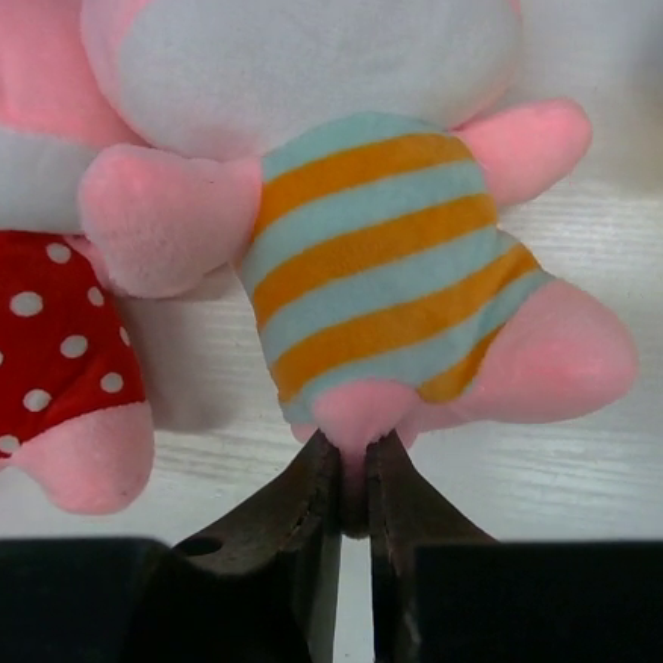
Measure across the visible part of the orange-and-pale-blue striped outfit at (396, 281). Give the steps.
Real size ~ 7.4 cm
Endpoints: (347, 118), (434, 402)
Apparent size = sqrt((434 - 347)**2 + (402 - 118)**2) = 297 px
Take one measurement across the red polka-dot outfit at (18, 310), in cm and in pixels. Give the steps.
Real size ~ 6.8 cm
Endpoints: (18, 232), (18, 445)
Apparent size = 445 - 232 = 213 px
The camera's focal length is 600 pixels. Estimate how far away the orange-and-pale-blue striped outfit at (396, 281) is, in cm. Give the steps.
Distance = focal length * real size / apparent size = 600 * 7.4 / 297 = 14.9 cm
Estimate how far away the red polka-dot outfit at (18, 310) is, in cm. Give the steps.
Distance = focal length * real size / apparent size = 600 * 6.8 / 213 = 19.2 cm
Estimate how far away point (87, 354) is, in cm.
19.2
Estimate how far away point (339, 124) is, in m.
0.149
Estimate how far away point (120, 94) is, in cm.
14.8
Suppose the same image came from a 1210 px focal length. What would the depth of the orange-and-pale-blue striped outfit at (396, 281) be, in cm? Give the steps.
Distance = focal length * real size / apparent size = 1210 * 7.4 / 297 = 30.1 cm
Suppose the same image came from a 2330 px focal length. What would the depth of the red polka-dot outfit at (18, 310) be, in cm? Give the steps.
Distance = focal length * real size / apparent size = 2330 * 6.8 / 213 = 74.4 cm
